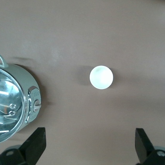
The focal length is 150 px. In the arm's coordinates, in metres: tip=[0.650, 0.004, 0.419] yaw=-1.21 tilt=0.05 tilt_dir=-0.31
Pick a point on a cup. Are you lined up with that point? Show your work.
Cup: pixel (101, 77)
Spot straight below the gripper: (94, 89)
Gap right in the image ≈ 0.026 m
Gap up in the image ≈ 0.050 m
Image right, in the arm's axes = (cos(yaw), sin(yaw)) = (cos(-1.21), sin(-1.21)) = (0.353, -0.936)
Image up, in the arm's axes = (-sin(yaw), cos(yaw)) = (0.936, 0.353)
Move = gap right * image right + gap up * image up = 0.026 * (0.353, -0.936) + 0.050 * (0.936, 0.353) = (0.056, -0.007) m
Goal = tip + move = (0.650, 0.004) + (0.056, -0.007) = (0.706, -0.003) m
Distance to move = sqrt(0.056^2 + (-0.007)^2) = 0.056 m
Lined up (within 0.02 m)? 0.056 >= 0.02, so no
